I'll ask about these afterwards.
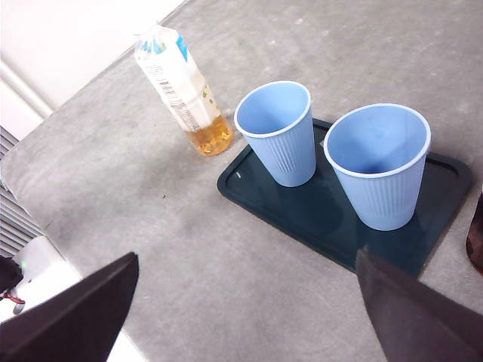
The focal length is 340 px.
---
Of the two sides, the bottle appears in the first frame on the left.
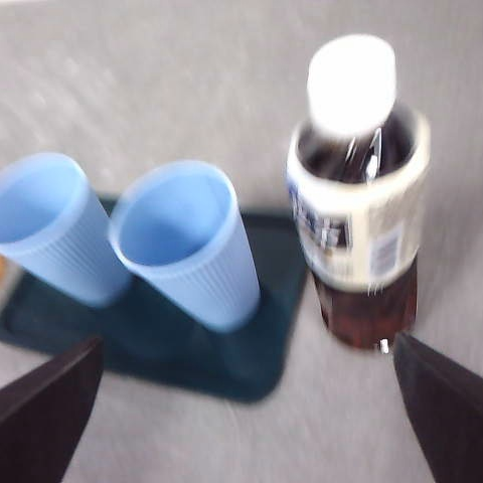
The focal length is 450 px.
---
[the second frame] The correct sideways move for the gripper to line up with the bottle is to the right.
